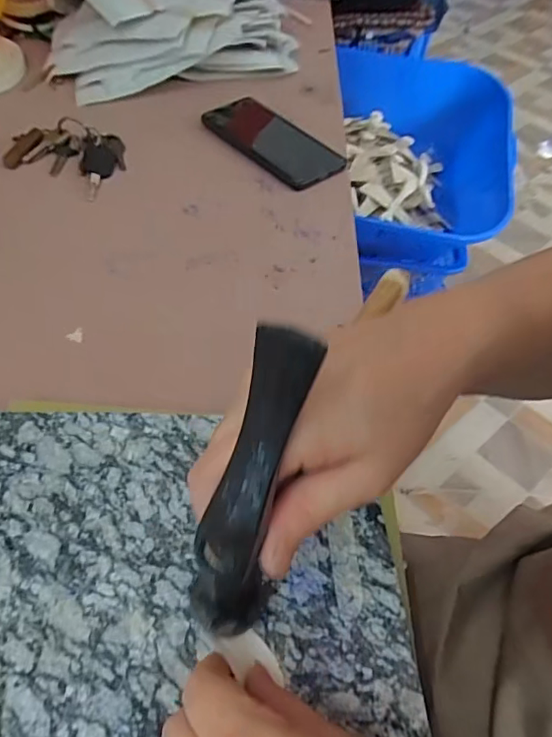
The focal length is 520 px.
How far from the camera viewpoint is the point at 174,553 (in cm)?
27.6

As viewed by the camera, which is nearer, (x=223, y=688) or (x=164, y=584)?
(x=223, y=688)

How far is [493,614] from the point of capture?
13.41 inches

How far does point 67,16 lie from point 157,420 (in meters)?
0.668

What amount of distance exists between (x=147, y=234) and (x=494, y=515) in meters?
0.926

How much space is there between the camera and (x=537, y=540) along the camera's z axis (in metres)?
0.387

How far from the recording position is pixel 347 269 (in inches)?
19.62

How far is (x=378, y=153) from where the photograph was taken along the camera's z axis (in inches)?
48.92

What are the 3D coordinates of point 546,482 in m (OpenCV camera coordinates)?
(0.586, 0.262, 1.204)

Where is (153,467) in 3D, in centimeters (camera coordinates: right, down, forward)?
(-7.6, 6.2, 31.1)

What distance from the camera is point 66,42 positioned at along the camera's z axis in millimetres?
700

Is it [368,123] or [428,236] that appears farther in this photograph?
[368,123]

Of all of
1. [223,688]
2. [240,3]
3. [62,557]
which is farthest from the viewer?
[240,3]

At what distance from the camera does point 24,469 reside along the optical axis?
297 millimetres

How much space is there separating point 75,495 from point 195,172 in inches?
15.59

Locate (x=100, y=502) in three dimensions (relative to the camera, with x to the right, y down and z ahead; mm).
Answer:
(-104, 79, 291)

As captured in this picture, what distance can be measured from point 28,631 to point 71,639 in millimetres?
22

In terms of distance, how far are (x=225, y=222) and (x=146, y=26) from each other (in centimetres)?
28.0

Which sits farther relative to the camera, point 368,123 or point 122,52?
point 368,123

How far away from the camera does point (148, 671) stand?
0.234 metres

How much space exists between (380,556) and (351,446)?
0.412ft

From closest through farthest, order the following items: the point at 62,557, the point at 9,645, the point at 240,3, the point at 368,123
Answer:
the point at 9,645 < the point at 62,557 < the point at 240,3 < the point at 368,123

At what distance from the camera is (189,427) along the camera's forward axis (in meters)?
0.334
